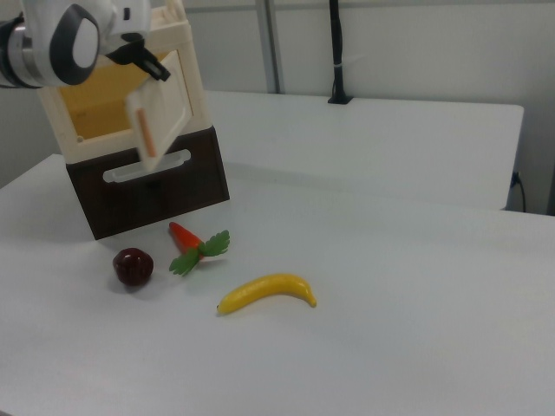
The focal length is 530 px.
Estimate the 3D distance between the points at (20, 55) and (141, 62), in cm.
22.9
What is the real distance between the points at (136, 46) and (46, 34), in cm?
19.5
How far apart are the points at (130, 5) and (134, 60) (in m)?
0.104
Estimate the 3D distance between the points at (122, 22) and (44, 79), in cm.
16.1
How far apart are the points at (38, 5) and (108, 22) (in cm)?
12.3
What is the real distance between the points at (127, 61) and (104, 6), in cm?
11.6
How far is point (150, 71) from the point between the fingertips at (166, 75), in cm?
6.4
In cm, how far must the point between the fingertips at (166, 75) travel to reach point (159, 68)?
10.7
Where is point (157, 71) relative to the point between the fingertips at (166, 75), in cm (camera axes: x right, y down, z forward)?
0.7, 1.9, -10.6
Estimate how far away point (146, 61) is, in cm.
94.6
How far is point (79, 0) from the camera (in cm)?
76.6
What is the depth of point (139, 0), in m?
0.847
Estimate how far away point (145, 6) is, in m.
0.846
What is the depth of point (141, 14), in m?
0.841
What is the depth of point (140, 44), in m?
0.916
